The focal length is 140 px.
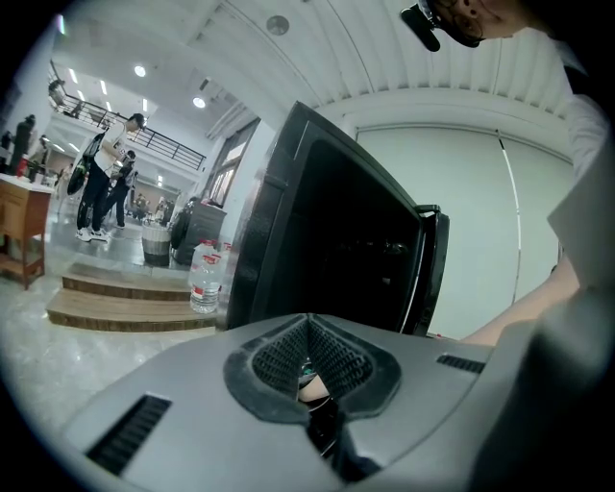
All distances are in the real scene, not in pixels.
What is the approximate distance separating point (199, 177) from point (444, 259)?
799.2 cm

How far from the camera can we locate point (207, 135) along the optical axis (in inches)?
206.35

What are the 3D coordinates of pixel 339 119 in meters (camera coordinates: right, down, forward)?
(0.441, -1.754, 1.677)

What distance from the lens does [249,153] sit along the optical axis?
285.2 centimetres

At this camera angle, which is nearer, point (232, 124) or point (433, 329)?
point (433, 329)

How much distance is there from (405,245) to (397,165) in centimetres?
154.3

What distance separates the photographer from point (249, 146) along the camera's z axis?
2954mm

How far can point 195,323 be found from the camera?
104.0 centimetres

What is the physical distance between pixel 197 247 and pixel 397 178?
91.69 inches

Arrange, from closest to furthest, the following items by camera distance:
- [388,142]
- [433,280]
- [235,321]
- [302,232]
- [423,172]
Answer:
[235,321], [433,280], [302,232], [423,172], [388,142]

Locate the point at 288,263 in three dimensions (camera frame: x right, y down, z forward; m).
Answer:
(-0.067, 0.070, 0.485)

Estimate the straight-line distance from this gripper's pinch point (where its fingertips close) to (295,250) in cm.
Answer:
38.7

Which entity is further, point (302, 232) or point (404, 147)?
point (404, 147)

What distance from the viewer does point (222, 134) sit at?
16.707ft

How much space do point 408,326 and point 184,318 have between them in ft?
5.175

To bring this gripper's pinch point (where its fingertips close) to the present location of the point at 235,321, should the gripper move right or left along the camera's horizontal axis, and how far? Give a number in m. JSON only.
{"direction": "left", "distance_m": 0.082}

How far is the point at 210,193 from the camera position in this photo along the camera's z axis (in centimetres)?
461.6

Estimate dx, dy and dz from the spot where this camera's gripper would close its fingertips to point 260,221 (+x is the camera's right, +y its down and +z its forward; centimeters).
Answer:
(-5.1, -7.3, 1.8)

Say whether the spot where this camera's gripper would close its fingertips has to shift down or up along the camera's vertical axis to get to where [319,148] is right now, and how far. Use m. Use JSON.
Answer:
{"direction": "up", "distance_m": 0.179}

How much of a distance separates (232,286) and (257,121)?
19.660 feet

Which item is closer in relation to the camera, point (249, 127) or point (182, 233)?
point (182, 233)

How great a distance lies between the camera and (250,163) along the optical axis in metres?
2.689

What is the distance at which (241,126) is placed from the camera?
4629mm

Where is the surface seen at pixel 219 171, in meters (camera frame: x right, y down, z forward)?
(-3.352, -2.706, 4.677)

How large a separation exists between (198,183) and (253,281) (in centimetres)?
764.9

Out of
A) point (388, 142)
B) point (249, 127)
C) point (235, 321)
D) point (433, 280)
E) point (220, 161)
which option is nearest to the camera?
point (235, 321)

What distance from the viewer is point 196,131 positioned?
15.694 ft
